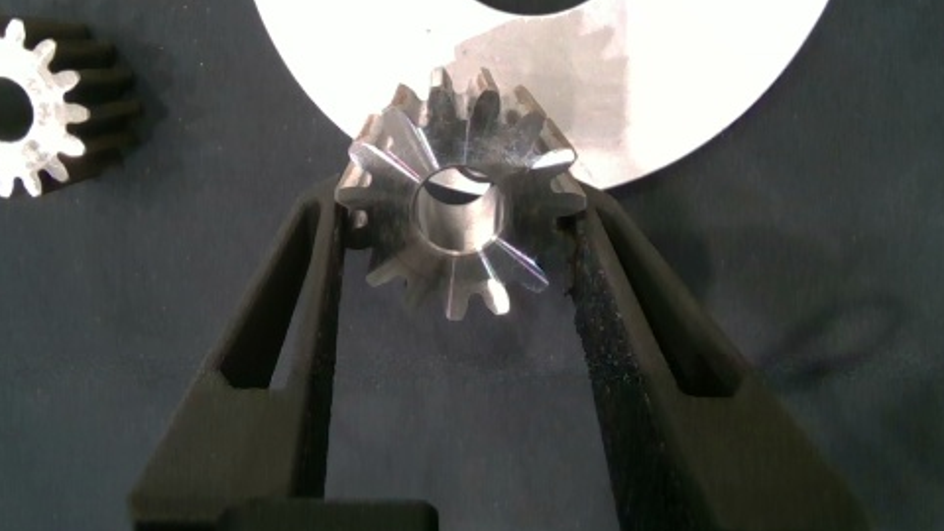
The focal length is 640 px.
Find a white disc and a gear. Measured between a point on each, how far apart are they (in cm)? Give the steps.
White disc: at (649, 63), depth ≈ 15.3 cm
Gear: at (484, 138), depth ≈ 10.9 cm
Difference across the image ≈ 5.1 cm
Depth difference = 15.3 − 10.9 = 4.4 cm
Straight-line distance = √(difference across the image² + depth difference²) = √(5.1² + 4.4²) = 6.7 cm
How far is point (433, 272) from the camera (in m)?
0.118
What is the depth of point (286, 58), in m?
0.158
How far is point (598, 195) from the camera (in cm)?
11.7
